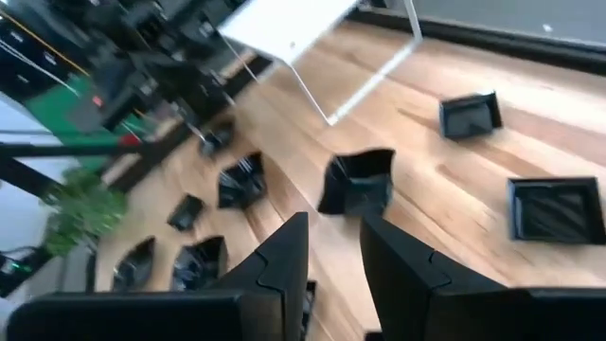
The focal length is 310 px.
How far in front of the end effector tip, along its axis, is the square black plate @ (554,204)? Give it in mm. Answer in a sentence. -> The fingertips would draw even with the square black plate @ (554,204) after a forward move of 138 millimetres.
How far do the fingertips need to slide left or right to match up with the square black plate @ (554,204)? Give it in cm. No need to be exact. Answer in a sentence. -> Laterally, the square black plate @ (554,204) lies away from the gripper tips by 20 centimetres right.
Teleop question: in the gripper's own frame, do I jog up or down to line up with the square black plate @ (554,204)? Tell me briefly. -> It's down in the gripper's frame.
